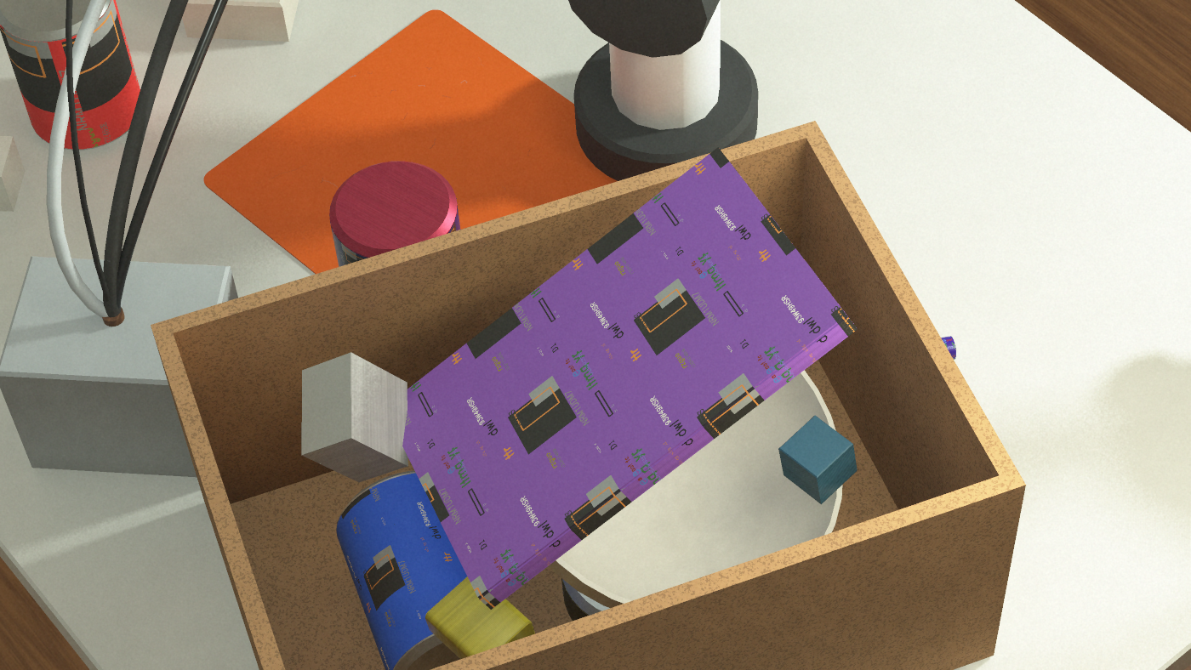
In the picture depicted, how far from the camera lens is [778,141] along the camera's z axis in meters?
1.336

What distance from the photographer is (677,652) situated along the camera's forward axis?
47.18 inches

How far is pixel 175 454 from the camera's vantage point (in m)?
1.403

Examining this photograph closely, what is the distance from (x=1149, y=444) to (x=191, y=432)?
0.558m

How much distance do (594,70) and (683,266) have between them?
14.01 inches

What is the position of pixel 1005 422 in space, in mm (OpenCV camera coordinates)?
(241, 51, 1425)

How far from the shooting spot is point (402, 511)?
131.0cm

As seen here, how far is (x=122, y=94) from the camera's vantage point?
156.2cm

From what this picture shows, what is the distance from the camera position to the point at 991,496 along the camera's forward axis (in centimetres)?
119.2

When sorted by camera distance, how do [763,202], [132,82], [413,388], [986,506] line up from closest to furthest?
[986,506] → [413,388] → [763,202] → [132,82]

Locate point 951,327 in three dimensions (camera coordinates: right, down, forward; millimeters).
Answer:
(216, -4, 1468)

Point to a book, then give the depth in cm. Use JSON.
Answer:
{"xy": [614, 375], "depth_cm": 121.4}

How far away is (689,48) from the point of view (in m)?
1.471

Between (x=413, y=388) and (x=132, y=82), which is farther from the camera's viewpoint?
(x=132, y=82)

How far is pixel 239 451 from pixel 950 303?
44.0 cm

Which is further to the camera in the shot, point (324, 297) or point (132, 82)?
point (132, 82)

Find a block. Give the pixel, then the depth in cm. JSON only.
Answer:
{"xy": [354, 417], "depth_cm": 123.6}

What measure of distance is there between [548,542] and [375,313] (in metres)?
0.207

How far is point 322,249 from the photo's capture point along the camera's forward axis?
1.522 meters
